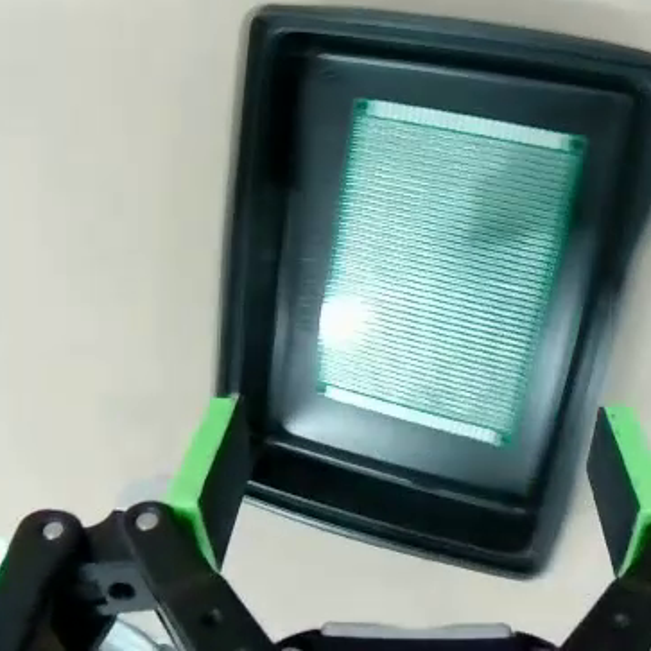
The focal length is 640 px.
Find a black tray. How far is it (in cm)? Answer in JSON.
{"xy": [361, 472], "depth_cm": 25.3}
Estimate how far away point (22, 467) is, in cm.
33.5
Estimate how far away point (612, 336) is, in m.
0.196
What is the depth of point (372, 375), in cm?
24.8
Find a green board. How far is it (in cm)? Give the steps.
Pixel: (456, 203)
Edge pixels: (333, 251), (549, 293)
Size in pixels = √((549 - 333)² + (293 - 251)²) = 220 px
Physical size ≈ 8.1 cm
Distance = focal length × physical size / size in pixels = 640 × 8.1 / 220 = 23.6 cm
